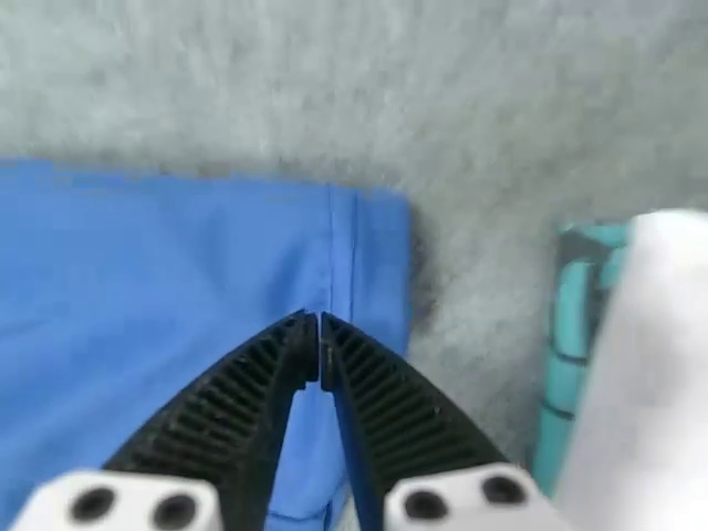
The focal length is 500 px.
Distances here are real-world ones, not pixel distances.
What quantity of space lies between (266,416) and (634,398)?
0.322ft

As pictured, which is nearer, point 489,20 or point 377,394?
point 377,394

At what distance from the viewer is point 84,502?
72mm

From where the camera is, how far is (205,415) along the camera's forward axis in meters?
0.094

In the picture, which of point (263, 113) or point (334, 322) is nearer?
point (334, 322)

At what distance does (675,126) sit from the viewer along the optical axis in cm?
15.5

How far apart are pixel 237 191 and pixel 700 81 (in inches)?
5.70

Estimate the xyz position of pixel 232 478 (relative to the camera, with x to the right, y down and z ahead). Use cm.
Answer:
(-1.9, 3.5, 8.1)

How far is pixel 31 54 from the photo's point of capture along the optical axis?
0.150m

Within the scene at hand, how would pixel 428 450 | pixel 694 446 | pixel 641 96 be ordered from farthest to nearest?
pixel 641 96, pixel 694 446, pixel 428 450

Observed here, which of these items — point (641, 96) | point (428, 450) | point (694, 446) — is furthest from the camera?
point (641, 96)

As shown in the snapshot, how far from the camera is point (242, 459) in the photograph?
8.5cm

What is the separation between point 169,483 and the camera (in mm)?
75

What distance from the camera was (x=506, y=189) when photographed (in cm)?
16.0

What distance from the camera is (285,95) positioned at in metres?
0.153

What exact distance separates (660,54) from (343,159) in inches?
3.89

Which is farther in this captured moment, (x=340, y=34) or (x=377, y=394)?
(x=340, y=34)

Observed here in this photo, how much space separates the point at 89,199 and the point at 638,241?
0.159 m

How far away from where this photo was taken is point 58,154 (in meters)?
0.158

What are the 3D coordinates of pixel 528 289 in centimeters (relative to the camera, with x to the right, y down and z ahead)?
(6.1, 1.0, 17.0)

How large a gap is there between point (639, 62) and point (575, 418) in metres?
0.108

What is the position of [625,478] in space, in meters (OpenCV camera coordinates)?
(0.073, 0.058, 0.133)
